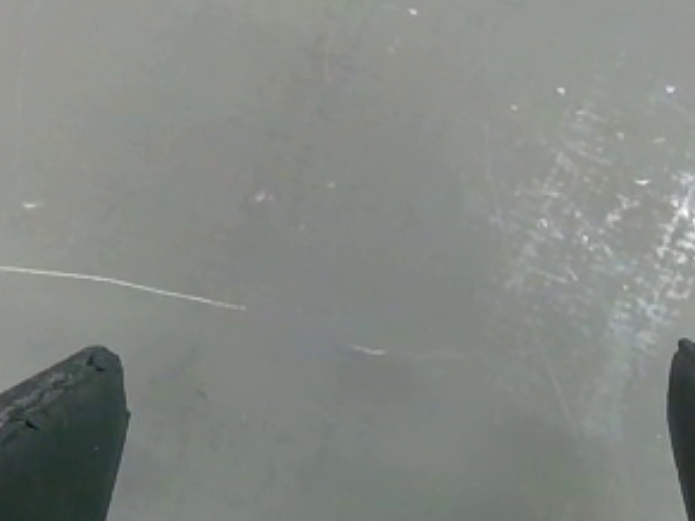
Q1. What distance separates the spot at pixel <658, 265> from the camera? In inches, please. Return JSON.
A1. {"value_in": 7.6}

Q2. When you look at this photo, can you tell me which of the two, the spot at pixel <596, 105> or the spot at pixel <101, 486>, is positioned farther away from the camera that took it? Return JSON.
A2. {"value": "spot at pixel <596, 105>"}

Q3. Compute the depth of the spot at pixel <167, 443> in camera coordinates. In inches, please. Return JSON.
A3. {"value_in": 7.8}

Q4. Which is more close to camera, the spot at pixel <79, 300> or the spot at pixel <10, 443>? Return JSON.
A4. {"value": "spot at pixel <10, 443>"}

